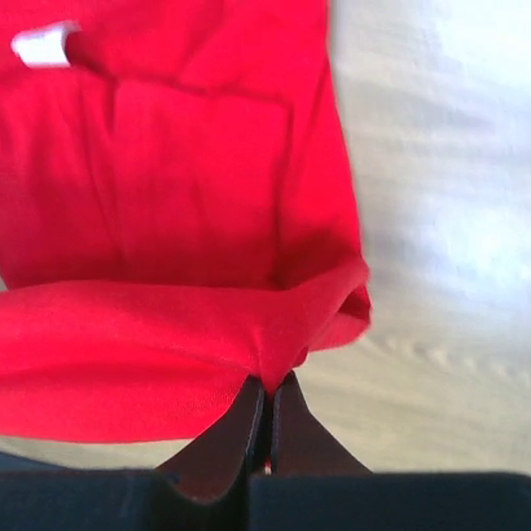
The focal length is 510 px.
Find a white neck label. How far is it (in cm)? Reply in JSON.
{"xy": [44, 45], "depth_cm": 25.3}
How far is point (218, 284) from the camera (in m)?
0.304
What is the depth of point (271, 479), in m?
0.034
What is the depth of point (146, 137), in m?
0.274
